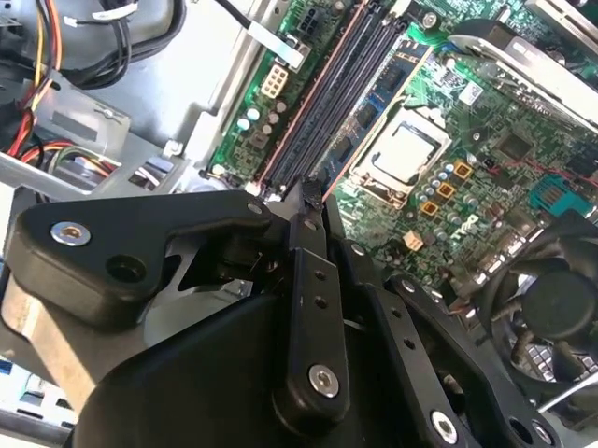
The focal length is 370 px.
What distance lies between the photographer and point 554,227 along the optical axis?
24.0 cm

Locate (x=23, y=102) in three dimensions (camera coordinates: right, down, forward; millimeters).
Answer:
(-155, -69, 207)

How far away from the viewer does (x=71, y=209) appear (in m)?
0.074

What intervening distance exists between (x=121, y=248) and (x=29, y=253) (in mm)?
15

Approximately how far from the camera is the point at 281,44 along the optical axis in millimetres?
219

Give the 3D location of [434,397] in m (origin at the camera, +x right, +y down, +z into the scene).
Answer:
(0.026, 0.033, 0.070)

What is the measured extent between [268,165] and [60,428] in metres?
0.194

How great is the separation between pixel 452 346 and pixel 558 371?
15.1 centimetres

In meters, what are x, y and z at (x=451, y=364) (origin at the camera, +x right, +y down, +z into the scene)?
(0.040, 0.036, 0.094)

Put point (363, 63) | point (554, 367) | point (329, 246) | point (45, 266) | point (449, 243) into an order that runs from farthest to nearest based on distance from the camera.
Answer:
point (449, 243)
point (363, 63)
point (554, 367)
point (329, 246)
point (45, 266)

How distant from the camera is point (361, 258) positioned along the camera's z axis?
4.86 inches

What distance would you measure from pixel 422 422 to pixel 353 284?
0.155 feet

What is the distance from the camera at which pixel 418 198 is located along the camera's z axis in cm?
28.4

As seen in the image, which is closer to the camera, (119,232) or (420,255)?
(119,232)

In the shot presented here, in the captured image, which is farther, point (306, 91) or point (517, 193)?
point (517, 193)

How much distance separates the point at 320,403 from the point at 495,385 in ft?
0.165

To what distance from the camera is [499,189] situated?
0.285 m

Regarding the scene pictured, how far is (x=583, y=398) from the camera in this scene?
193mm

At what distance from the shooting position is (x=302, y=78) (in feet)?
0.797

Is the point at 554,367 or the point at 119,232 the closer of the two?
the point at 119,232

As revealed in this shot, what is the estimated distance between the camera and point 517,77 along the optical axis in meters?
0.178

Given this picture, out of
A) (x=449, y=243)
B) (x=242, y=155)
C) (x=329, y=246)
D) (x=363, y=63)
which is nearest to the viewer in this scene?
(x=329, y=246)

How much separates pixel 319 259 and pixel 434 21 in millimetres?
201
